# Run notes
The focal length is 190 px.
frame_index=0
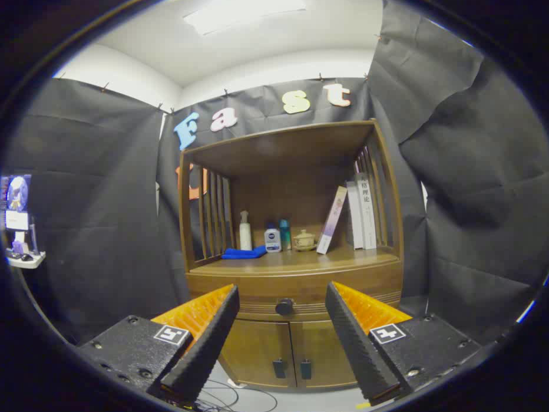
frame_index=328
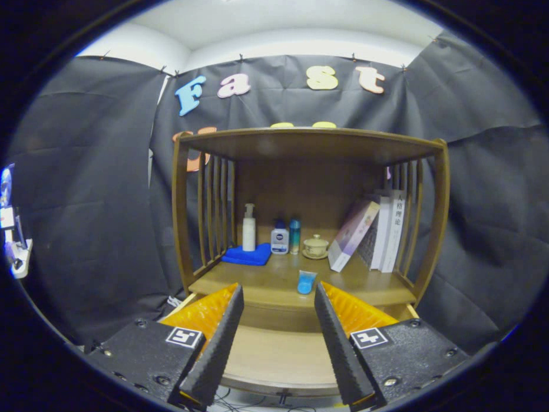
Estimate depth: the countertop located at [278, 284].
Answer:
430 millimetres
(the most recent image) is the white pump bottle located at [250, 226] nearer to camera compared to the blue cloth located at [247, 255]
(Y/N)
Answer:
N
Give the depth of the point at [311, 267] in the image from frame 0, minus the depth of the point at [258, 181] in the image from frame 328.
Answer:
-258 millimetres
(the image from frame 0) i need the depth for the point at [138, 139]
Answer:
1167 millimetres
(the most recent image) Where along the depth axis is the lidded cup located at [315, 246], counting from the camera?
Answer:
576 millimetres
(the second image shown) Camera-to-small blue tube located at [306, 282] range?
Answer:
380 millimetres
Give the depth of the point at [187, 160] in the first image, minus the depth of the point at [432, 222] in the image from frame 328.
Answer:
249 millimetres
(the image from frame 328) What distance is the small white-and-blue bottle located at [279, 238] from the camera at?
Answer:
638 millimetres
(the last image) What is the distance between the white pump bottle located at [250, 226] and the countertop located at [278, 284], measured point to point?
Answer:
274 millimetres
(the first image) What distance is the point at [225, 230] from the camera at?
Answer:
723 millimetres
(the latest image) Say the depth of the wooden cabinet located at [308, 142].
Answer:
381 millimetres
